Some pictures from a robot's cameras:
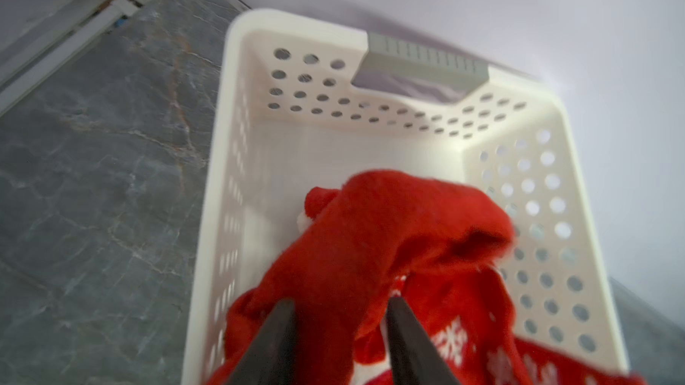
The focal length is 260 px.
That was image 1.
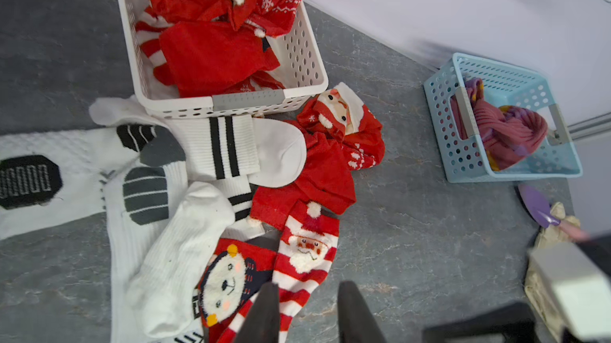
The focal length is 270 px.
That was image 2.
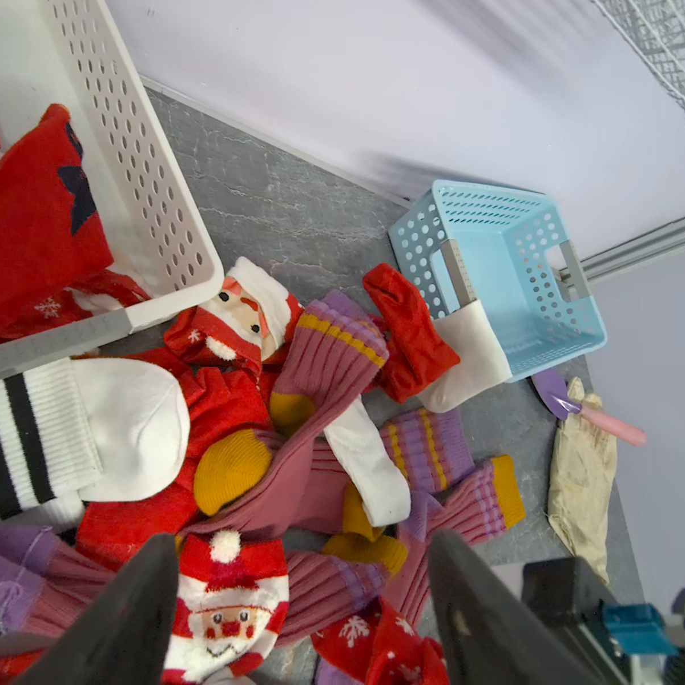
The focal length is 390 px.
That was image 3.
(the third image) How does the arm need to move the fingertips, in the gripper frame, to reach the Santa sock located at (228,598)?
4.1 centimetres to the left, 15.2 centimetres down, 8.1 centimetres forward
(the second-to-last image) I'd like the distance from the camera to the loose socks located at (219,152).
31.9 centimetres
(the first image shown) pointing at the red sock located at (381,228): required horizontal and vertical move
1.5 centimetres to the right, 3.4 centimetres up
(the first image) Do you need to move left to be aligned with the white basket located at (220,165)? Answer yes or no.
yes
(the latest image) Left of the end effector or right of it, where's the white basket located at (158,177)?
left
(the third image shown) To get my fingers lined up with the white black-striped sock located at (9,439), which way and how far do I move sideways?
15.9 centimetres to the left
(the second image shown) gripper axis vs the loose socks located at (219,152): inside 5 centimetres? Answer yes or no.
no
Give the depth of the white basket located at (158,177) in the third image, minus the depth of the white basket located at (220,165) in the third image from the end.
16.2 centimetres
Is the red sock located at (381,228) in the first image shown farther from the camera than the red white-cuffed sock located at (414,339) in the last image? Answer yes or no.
no
